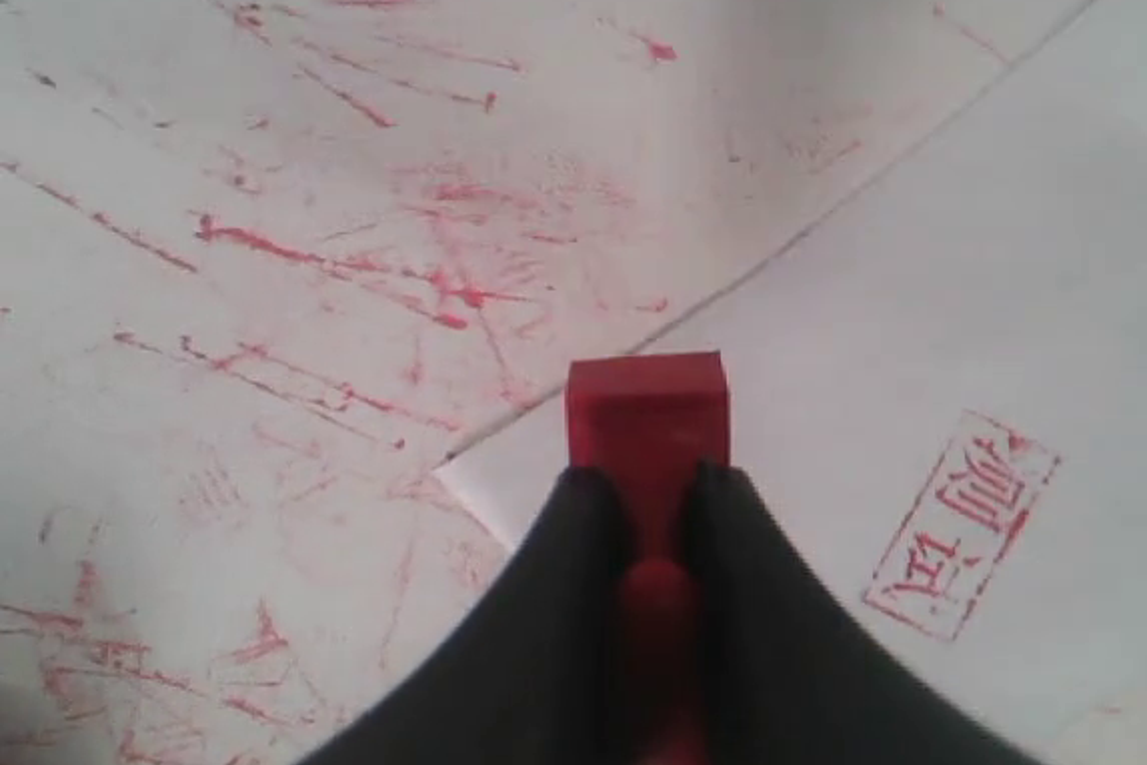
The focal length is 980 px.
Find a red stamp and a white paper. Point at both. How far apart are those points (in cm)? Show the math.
Red stamp: at (967, 517), depth ≈ 18.0 cm
White paper: at (1061, 273), depth ≈ 17.4 cm
Offset across the image ≈ 4.7 cm
Depth offset = 18.0 - 17.4 = 0.6 cm
Total distance = sqrt(offset across the image^2 + depth offset^2) = sqrt(4.7^2 + 0.6^2) = 4.7 cm
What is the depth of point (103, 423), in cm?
16.9
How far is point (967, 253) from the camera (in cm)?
17.2
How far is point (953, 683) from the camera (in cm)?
18.5
